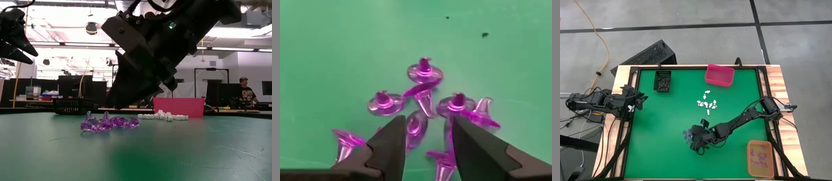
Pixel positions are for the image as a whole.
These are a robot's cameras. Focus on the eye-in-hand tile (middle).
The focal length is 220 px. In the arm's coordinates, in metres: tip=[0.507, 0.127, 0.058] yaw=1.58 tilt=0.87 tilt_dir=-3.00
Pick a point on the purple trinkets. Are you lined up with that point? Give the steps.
Purple trinkets: at (424, 110)
Spot straight below the gripper: (433, 142)
Offset right in the picture ≈ -0.005 m
Offset up in the picture ≈ 0.020 m
Picture right, in the arm's axes = (cos(yaw), sin(yaw)) = (cos(1.58), sin(1.58)) = (-0.009, 1.000)
Picture up, in the arm's axes = (-sin(yaw), cos(yaw)) = (-1.000, -0.009)
Move = offset right × picture right + offset up × picture up = -0.005 × (-0.009, 1.000) + 0.020 × (-1.000, -0.009) = (-0.020, -0.005) m
Target = tip + move = (0.507, 0.127) + (-0.020, -0.005) = (0.487, 0.122) m
Length of the move = √((-0.020)² + (-0.005)²) = 0.021 m
Lined up (within 0.02 m)? 0.021 ≥ 0.02, so no
